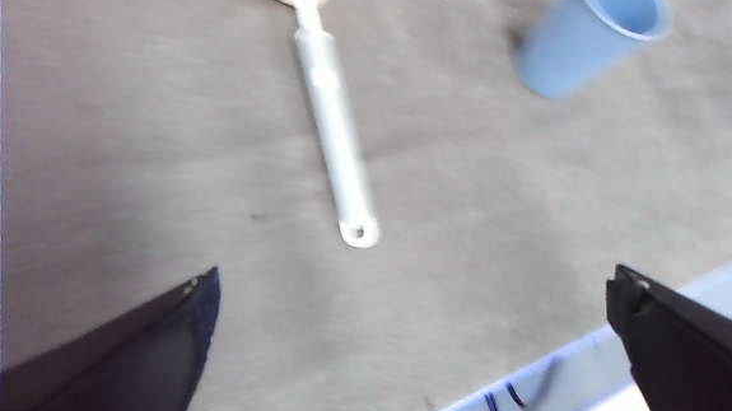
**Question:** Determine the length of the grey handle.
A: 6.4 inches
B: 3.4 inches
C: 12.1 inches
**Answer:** A

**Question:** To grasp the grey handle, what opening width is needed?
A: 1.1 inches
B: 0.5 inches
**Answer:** A

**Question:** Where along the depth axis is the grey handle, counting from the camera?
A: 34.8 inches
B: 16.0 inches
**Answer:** B

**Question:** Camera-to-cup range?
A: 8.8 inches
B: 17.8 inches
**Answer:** B

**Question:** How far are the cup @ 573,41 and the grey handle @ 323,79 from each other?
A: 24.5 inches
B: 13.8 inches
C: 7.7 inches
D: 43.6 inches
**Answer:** C

